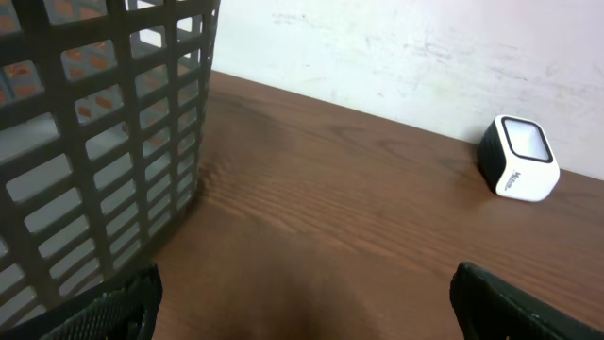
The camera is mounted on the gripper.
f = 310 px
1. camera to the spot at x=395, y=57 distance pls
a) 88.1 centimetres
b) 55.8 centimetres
b) 55.8 centimetres
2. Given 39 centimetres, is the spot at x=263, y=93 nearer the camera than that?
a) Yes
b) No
b) No
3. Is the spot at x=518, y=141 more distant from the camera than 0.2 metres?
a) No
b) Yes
b) Yes
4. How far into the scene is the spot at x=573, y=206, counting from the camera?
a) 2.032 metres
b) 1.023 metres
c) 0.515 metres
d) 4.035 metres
c) 0.515 metres
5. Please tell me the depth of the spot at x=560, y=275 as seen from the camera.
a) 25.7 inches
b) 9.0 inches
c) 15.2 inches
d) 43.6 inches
c) 15.2 inches
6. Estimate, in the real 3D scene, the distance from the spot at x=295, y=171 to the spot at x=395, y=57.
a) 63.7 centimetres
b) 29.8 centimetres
b) 29.8 centimetres
